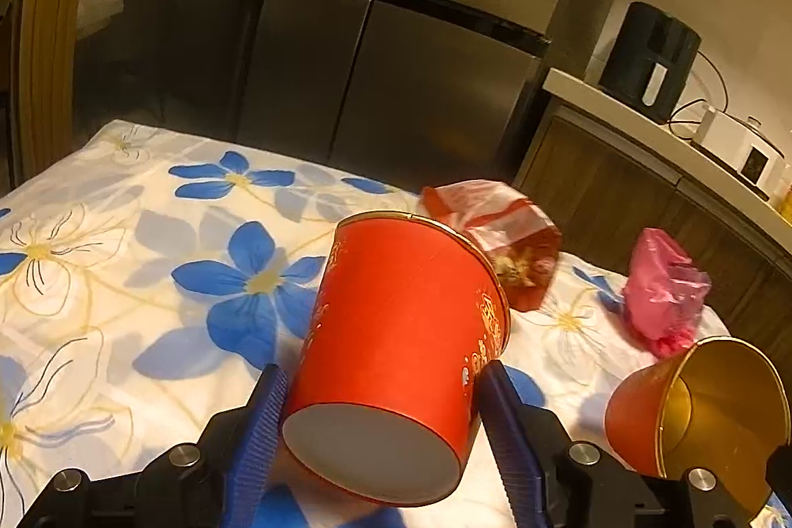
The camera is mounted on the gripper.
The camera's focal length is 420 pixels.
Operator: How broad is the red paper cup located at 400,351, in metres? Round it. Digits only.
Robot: 0.05
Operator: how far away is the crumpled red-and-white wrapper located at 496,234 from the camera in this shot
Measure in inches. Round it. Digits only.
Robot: 10
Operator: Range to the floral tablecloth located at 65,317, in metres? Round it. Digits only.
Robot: 0.16
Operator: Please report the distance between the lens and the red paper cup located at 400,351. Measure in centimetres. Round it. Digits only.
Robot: 11
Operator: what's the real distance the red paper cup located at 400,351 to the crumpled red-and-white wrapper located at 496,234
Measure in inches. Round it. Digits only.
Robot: 6
